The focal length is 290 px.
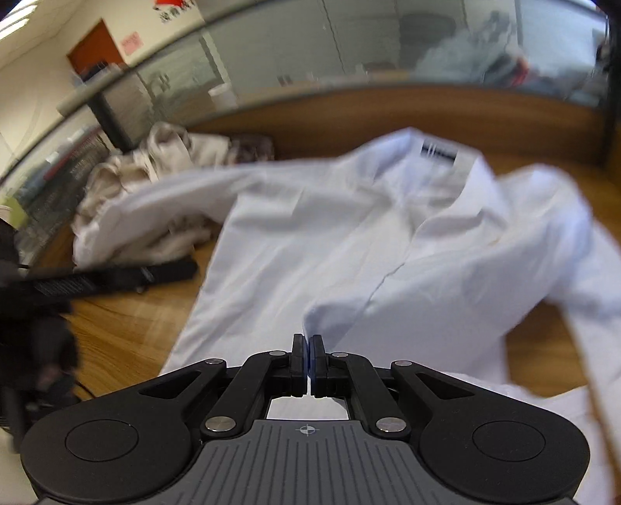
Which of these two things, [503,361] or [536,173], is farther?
[536,173]

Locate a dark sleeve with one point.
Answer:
(31, 342)

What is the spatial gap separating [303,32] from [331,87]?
0.129 metres

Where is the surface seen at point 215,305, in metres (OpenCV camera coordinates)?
(-0.122, 0.048, 0.385)

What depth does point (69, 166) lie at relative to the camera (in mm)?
558

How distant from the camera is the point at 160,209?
1.734 feet

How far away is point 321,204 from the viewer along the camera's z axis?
0.428 metres

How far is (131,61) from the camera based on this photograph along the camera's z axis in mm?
493

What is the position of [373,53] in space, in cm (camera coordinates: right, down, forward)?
(12.5, -39.2, 40.3)

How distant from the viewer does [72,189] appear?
58.1cm

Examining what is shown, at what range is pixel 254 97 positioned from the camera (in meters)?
0.545

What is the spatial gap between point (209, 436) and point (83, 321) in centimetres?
66.2

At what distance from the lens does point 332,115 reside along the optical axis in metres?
0.529

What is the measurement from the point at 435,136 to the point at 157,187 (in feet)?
1.835

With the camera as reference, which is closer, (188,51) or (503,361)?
(503,361)

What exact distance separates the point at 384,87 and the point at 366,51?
0.256 feet

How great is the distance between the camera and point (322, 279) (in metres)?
0.382
